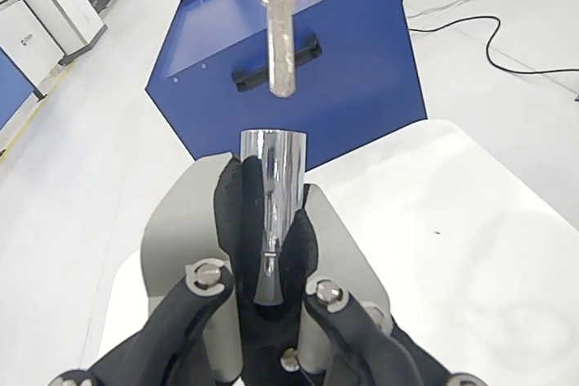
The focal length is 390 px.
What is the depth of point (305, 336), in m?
0.09
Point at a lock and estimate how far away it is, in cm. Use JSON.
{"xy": [270, 202], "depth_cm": 10.8}
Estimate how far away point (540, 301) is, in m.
0.35
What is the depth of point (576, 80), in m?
1.39
